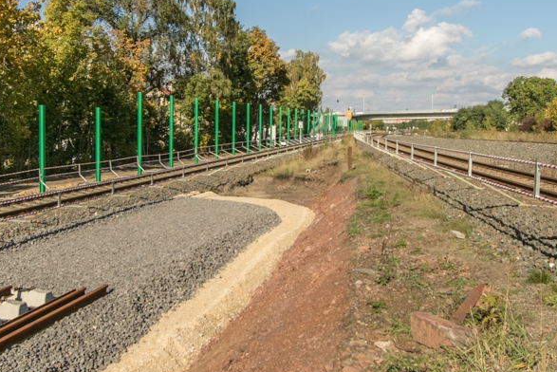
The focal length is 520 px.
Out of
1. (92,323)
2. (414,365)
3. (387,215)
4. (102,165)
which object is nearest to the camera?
(414,365)

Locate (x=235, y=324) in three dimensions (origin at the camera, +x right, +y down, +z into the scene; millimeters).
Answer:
(-743, 2352, 9001)

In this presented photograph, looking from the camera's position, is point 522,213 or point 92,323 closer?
point 92,323

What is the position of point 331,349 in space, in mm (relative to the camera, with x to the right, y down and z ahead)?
(551, 1707, 5560)

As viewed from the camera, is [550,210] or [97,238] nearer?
[550,210]

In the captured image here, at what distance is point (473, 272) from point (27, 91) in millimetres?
19142

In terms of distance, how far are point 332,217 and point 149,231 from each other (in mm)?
5566

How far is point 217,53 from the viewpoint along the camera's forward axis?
45.4 metres

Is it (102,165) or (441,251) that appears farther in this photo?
(102,165)

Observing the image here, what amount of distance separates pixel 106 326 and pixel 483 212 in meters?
7.43

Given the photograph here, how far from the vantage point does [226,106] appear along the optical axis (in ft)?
142

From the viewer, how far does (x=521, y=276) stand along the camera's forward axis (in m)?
7.00

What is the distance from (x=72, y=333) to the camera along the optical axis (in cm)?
733

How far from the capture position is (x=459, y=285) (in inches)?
271

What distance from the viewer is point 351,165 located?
26.7m

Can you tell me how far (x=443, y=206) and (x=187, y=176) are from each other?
51.4 feet

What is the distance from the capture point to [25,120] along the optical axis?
21244 millimetres

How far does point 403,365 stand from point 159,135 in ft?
116

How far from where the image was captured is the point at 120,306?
851cm

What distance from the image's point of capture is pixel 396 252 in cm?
886

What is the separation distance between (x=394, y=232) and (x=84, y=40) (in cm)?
2427

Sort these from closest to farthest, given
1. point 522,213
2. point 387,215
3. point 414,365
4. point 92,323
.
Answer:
point 414,365
point 92,323
point 522,213
point 387,215

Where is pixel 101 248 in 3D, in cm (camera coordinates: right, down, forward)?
(-406, 140, 1176)
